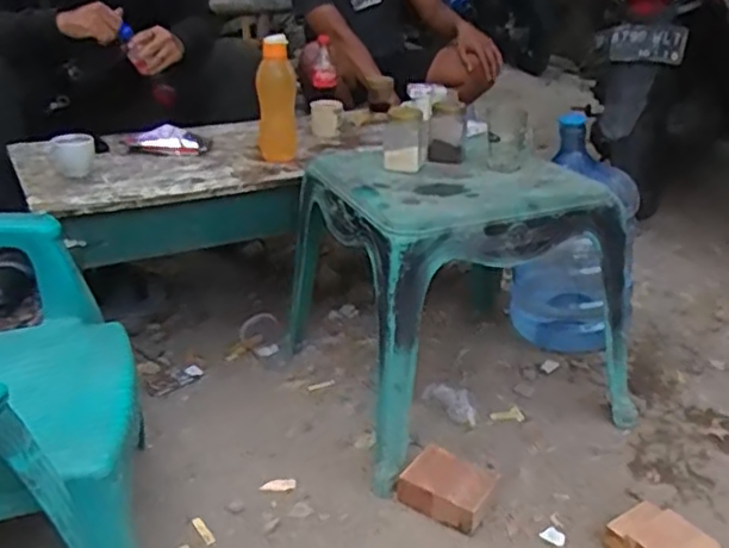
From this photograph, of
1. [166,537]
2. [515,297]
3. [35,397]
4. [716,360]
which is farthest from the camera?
[515,297]

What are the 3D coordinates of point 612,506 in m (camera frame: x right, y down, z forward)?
(0.390, 0.365, 1.159)

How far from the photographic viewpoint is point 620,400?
51.78 inches

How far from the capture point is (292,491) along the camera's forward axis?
117.3 cm

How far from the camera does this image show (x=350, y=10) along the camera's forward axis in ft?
6.609

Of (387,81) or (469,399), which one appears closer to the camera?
(469,399)

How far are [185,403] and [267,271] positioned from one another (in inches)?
20.84

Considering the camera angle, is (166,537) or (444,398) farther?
(444,398)

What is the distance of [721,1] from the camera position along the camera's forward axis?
1879 mm

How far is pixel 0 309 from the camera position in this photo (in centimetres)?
164.4

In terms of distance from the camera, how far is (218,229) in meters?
1.383

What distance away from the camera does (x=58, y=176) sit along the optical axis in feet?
4.448

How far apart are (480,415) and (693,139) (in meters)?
1.108

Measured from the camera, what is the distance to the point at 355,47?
1.984 metres

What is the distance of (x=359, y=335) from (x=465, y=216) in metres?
0.576

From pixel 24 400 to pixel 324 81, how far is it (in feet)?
3.310

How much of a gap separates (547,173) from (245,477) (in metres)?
0.707

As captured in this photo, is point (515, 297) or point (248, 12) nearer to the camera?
point (515, 297)

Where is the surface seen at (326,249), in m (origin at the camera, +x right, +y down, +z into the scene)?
(-0.102, -0.066, 2.002)

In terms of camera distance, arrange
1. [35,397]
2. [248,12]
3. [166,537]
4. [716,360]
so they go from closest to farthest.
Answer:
[35,397], [166,537], [716,360], [248,12]

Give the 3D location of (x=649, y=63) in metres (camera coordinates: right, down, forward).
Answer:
(0.708, -0.522, 1.833)

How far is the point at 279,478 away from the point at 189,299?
22.16 inches

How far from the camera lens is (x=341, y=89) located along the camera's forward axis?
1952mm
